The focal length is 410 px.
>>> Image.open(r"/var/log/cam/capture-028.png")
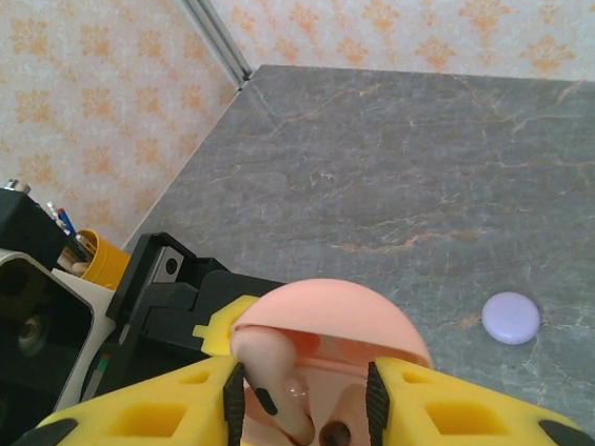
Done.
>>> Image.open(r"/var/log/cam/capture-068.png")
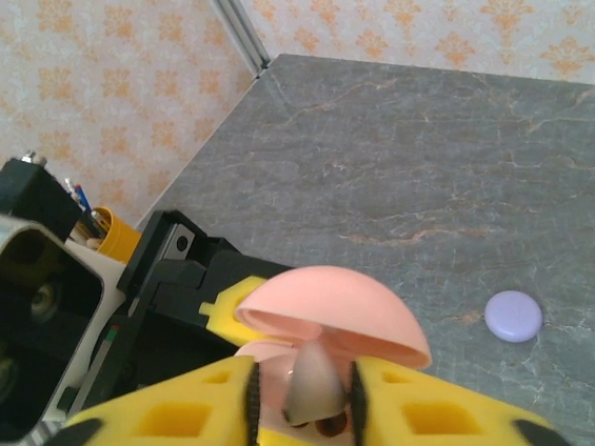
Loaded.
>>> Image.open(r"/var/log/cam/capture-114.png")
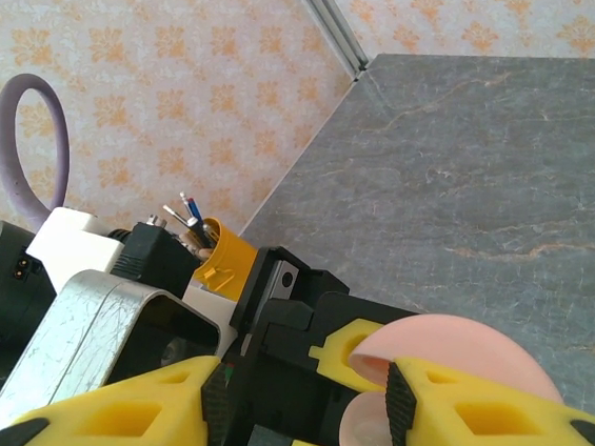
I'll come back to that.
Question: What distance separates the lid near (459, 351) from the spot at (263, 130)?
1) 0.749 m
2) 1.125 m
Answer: 1) 0.749 m

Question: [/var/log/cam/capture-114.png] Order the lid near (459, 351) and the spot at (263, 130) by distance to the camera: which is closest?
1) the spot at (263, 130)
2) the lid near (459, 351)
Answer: 2) the lid near (459, 351)

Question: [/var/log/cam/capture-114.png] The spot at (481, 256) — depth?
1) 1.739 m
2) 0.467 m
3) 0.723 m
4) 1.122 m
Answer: 2) 0.467 m

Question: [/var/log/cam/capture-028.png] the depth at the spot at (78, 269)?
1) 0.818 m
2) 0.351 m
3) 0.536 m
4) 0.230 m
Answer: 3) 0.536 m

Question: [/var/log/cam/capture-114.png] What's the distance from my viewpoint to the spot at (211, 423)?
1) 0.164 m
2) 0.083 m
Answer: 2) 0.083 m

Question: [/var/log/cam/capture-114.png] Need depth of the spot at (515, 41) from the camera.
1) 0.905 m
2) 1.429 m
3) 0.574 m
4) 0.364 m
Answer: 3) 0.574 m

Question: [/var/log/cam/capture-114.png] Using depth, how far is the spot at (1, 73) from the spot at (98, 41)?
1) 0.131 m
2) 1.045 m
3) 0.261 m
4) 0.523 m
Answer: 1) 0.131 m

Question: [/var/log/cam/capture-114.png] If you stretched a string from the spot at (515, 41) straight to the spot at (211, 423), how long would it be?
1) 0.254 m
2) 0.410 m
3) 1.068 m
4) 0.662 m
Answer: 4) 0.662 m

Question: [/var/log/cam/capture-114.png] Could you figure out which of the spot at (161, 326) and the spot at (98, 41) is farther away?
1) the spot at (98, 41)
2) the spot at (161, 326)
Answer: 1) the spot at (98, 41)

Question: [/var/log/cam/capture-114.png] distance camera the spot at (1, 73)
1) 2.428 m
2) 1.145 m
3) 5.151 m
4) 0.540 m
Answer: 4) 0.540 m

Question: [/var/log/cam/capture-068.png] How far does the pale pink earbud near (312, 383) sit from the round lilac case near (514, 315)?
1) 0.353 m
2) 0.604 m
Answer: 1) 0.353 m

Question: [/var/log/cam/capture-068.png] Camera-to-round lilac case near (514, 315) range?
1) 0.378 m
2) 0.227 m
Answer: 1) 0.378 m

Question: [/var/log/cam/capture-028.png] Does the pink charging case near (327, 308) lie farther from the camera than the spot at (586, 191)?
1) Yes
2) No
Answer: 2) No

